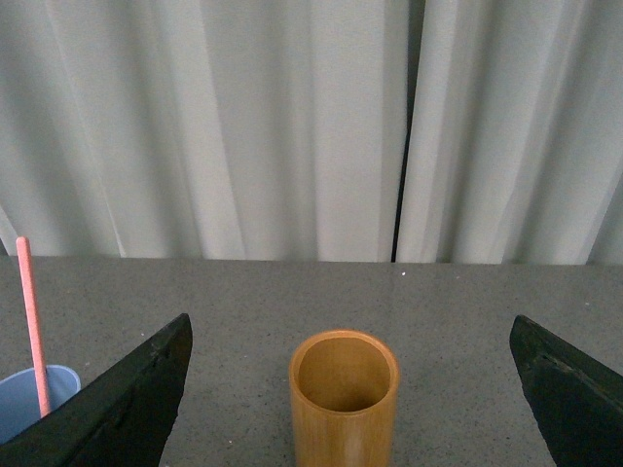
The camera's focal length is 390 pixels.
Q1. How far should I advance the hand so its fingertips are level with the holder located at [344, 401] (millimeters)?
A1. 145

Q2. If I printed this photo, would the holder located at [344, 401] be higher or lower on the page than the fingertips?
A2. lower

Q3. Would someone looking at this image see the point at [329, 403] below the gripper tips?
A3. yes

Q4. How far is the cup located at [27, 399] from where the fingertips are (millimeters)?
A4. 342

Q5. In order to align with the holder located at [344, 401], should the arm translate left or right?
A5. right

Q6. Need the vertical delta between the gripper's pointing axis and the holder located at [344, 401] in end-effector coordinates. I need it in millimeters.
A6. down: 222

